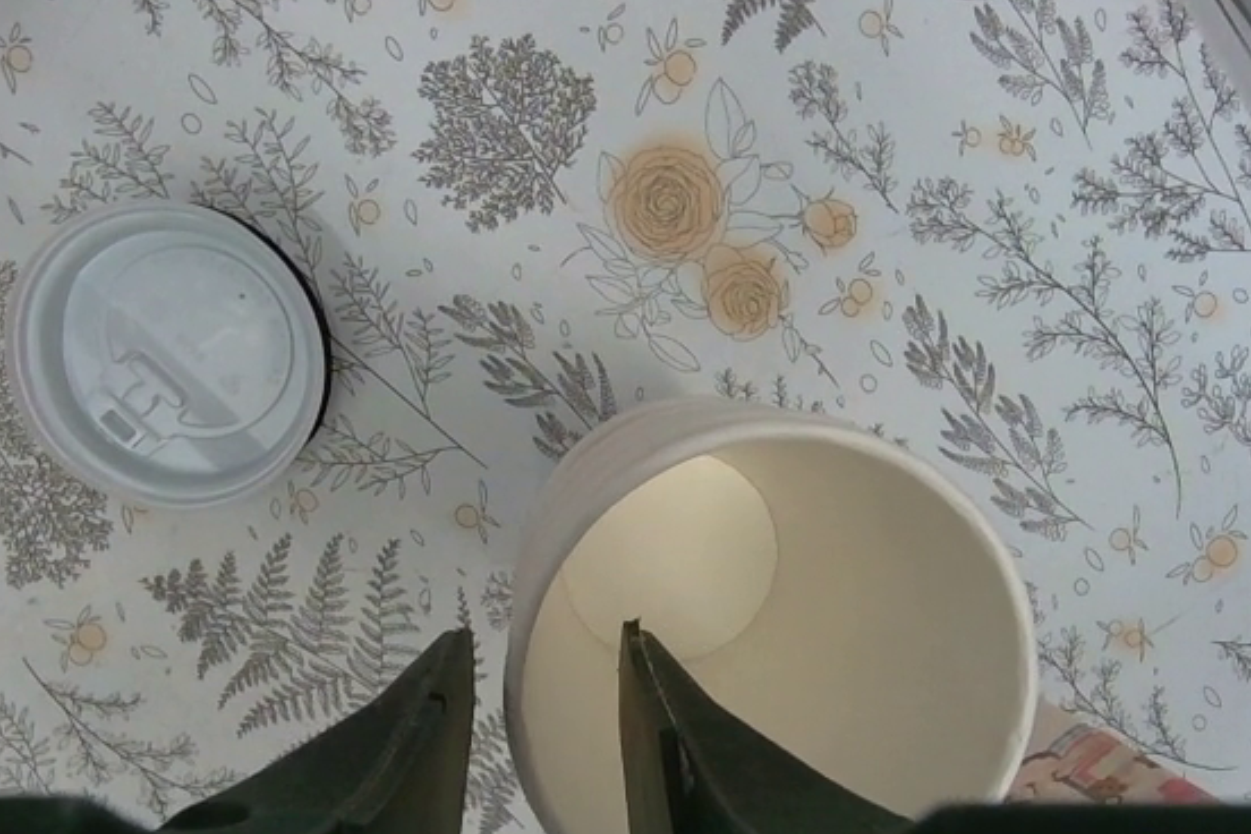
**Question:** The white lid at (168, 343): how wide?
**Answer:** 9.2 cm

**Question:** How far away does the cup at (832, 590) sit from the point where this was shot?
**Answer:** 21.8 cm

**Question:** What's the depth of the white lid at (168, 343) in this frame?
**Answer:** 27.5 cm

